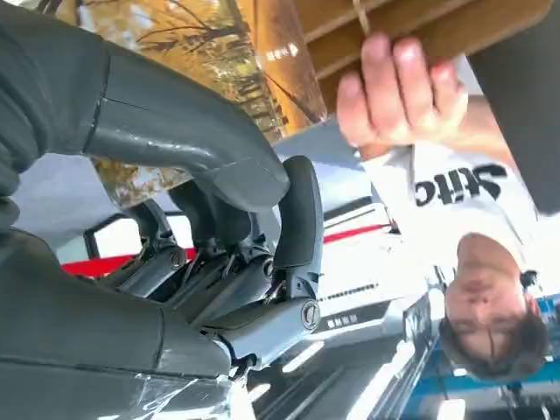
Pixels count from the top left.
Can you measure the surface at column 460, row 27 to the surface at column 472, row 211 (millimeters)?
It comes to 700 mm.

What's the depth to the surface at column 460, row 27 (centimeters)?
About 22 cm.

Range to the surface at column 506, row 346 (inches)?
Somewhere near 27 in.

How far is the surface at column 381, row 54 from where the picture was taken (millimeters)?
212 mm.

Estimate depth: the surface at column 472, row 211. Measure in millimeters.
Somewhere near 830 mm.

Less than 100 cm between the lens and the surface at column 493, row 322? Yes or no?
yes

